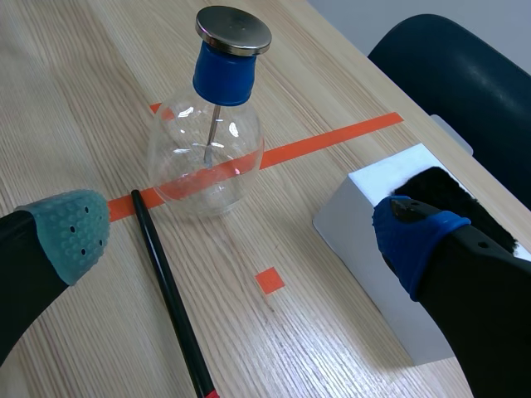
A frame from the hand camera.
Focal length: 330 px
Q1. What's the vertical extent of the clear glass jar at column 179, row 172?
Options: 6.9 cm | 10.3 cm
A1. 10.3 cm

